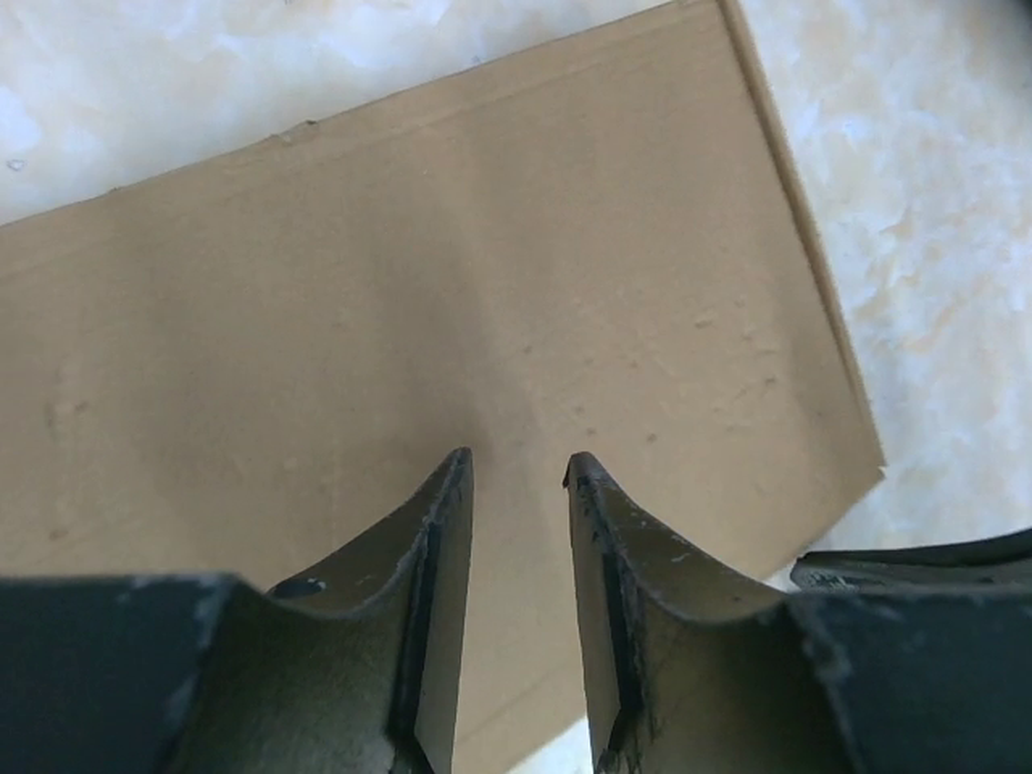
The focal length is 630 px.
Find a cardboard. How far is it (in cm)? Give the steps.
Location: (545, 253)
Edge pixels: (28, 572), (835, 304)
Size in the image = √((835 − 28)² + (572 − 304)²) = 850 px
Physical size ≈ 24.4 cm
Distance from the camera = focal length × physical size ÷ size in the image = 630 × 24.4 ÷ 850 = 18.1 cm
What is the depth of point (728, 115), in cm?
20.2
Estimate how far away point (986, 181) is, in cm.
34.1
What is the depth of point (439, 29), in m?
0.231
